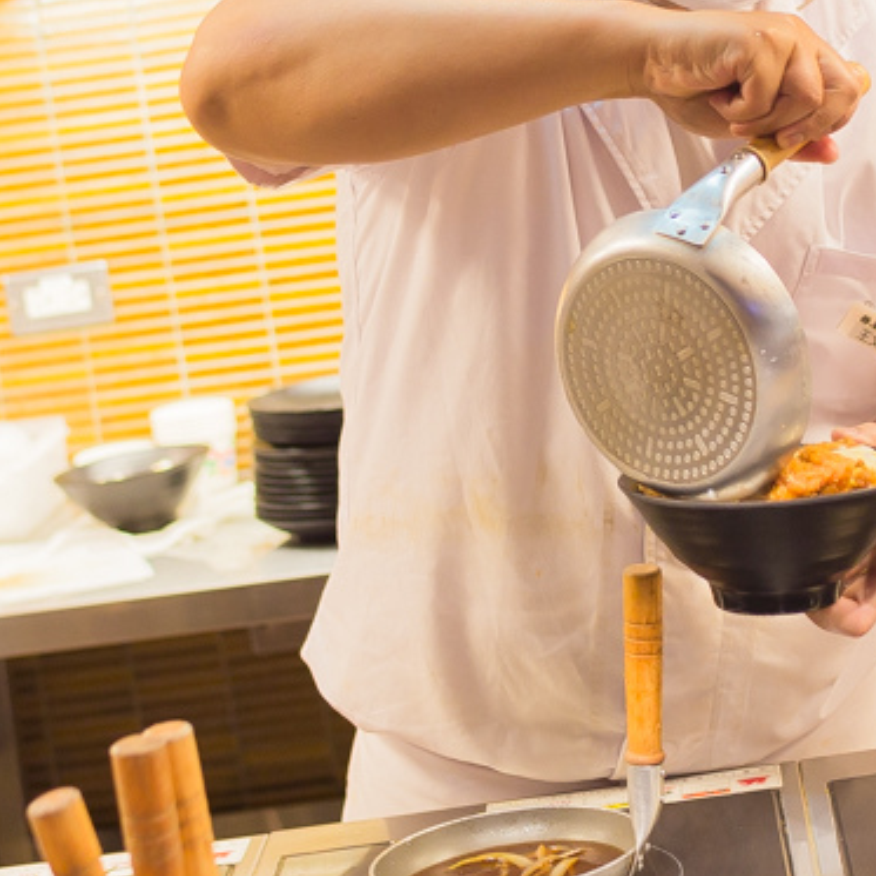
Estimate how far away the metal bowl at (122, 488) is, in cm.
272.1
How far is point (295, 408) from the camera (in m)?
2.590
